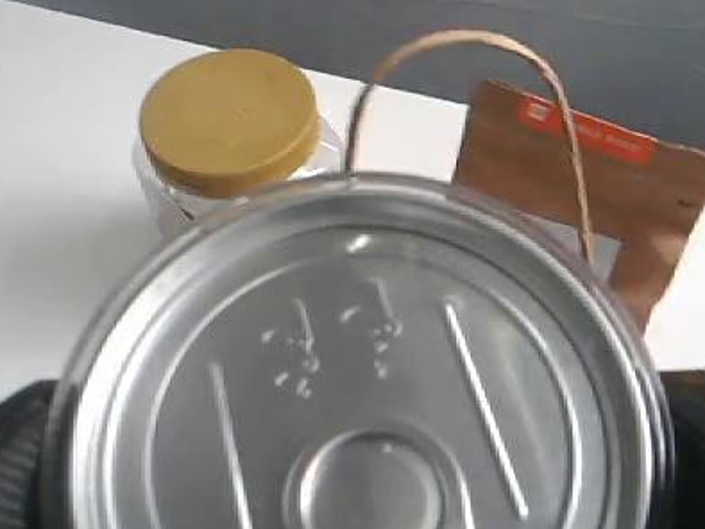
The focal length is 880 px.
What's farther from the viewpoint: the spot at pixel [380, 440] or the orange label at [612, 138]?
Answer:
the orange label at [612, 138]
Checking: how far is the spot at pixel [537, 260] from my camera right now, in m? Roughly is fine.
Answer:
0.11 m
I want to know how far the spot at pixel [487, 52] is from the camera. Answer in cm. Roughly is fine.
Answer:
94 cm
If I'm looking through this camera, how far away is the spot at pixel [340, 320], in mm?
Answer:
110 mm
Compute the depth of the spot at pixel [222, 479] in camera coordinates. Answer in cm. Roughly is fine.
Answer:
11 cm
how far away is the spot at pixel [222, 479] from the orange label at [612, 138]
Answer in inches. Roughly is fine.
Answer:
14 in
